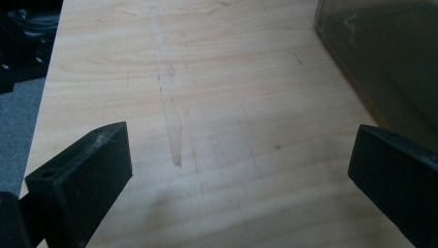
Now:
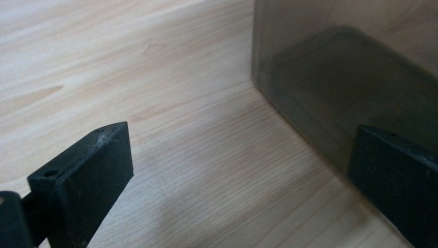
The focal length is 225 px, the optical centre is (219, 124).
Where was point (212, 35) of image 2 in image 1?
out of view
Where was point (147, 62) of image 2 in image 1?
out of view
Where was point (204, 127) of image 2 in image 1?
out of view
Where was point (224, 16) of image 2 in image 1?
out of view
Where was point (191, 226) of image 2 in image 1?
out of view
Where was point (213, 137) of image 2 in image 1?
out of view
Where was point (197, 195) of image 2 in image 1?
out of view
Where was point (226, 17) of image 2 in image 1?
out of view
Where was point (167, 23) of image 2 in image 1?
out of view
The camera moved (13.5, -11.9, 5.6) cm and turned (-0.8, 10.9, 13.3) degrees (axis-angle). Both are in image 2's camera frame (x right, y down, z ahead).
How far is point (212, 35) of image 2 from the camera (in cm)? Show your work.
Same point in image 1: out of view, so can't triangulate
Estimated depth ~ 19.6 cm
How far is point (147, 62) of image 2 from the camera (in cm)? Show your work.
Same point in image 1: out of view, so can't triangulate
Estimated depth ~ 17.7 cm
